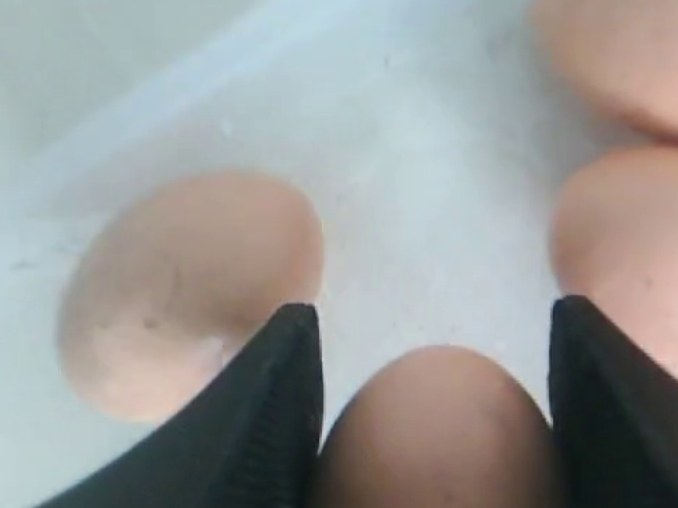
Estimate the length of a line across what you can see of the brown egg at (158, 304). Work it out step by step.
Real span ≈ 5.4 cm
Opposite edges: (68, 379), (295, 190)
Apparent span = √((295 - 68)² + (379 - 190)²) = 295 px
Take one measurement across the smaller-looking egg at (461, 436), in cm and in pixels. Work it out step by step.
Real span ≈ 2.4 cm
Opposite edges: (329, 436), (551, 436)
Apparent span = 551 - 329 = 222 px
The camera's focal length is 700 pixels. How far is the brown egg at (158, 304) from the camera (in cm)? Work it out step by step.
Distance = focal length × real span / apparent span = 700 × 5.4 / 295 = 12.8 cm
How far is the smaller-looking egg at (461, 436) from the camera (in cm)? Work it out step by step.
Distance = focal length × real span / apparent span = 700 × 2.4 / 222 = 7.6 cm
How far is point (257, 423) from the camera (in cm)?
7.7
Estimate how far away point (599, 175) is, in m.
0.135
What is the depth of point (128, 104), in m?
0.172
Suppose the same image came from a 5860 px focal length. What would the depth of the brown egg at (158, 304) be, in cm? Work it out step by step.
Distance = focal length × real span / apparent span = 5860 × 5.4 / 295 = 107.3 cm
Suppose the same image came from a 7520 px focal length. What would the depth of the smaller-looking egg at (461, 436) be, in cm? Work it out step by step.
Distance = focal length × real span / apparent span = 7520 × 2.4 / 222 = 81.3 cm
